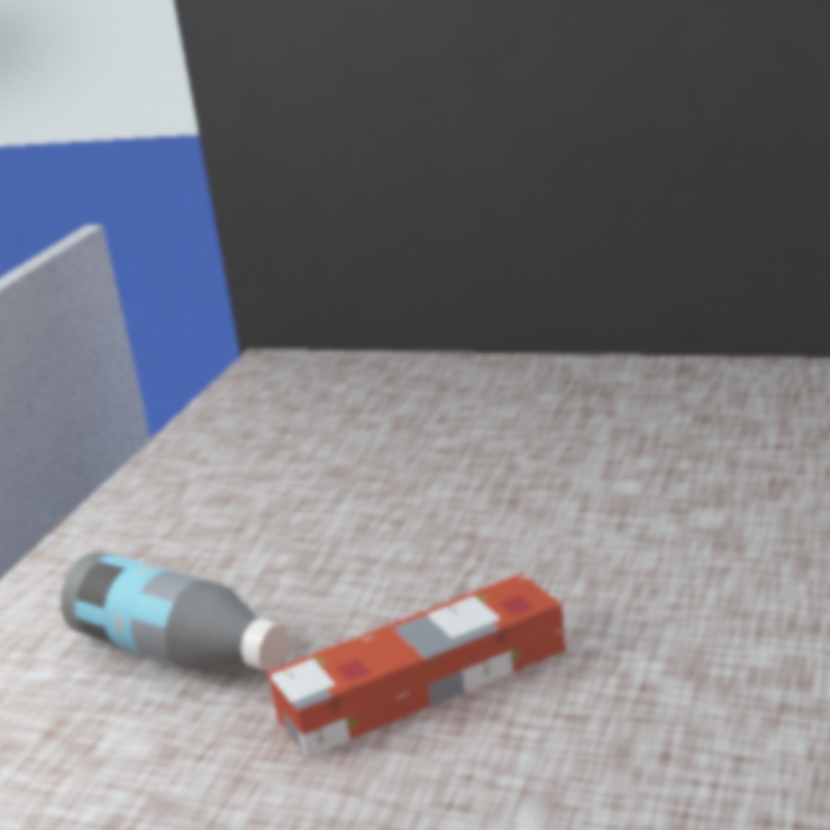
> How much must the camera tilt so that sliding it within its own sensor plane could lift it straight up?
About 25°
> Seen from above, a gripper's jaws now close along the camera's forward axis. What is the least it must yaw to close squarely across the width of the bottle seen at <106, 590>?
About 32°
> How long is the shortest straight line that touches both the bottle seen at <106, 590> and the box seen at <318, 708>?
About 2.2 centimeters
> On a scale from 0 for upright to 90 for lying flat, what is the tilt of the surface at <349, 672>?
About 89°
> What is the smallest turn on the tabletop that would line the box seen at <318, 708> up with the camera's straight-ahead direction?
About 65°
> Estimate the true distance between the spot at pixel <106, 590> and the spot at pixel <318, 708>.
About 18.8 centimeters
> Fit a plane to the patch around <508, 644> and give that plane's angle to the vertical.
About 0°
